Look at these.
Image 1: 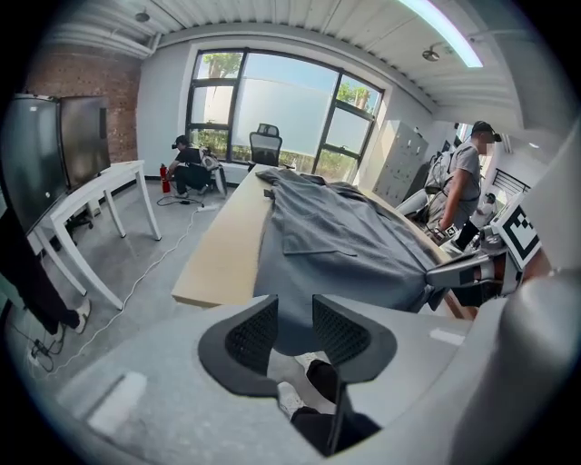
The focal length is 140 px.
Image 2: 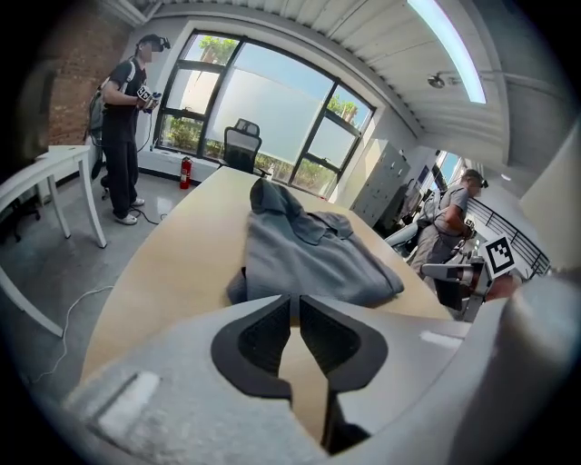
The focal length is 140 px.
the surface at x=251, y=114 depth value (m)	1.76
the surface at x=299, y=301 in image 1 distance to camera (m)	0.20
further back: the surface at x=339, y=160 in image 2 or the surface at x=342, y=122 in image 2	surface at x=339, y=160 in image 2
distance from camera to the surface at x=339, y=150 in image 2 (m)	2.34
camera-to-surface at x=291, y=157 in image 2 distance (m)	2.29
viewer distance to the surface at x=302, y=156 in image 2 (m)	2.26
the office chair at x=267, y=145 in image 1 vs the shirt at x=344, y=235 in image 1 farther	office chair
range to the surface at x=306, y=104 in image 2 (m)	1.81
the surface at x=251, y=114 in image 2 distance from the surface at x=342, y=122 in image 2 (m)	1.56
